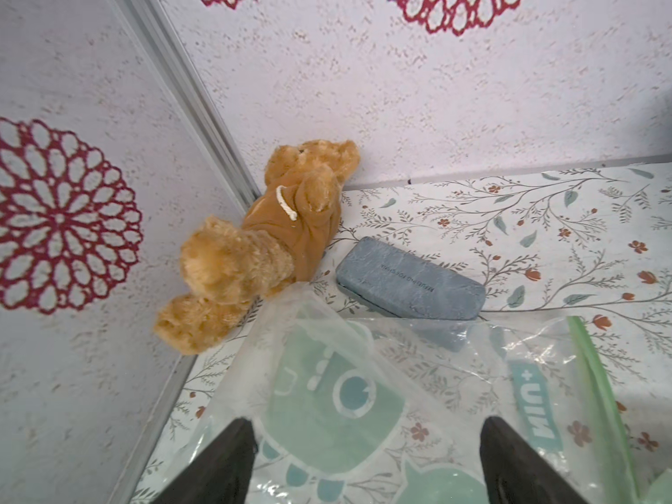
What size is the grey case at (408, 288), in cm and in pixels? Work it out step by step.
Physical size ≈ 16.1 cm
Edge pixels: (342, 261), (476, 316)
Apparent size = √((476 - 342)² + (316 - 261)²) = 145 px
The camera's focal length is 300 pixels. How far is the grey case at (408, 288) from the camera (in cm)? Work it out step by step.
Depth = focal length × physical size / apparent size = 300 × 16.1 / 145 = 33.3 cm
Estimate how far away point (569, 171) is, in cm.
41.9
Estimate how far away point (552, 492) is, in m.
0.06
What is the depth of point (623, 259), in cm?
32.0
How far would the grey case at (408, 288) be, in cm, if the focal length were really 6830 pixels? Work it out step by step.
Depth = focal length × physical size / apparent size = 6830 × 16.1 / 145 = 758.4 cm
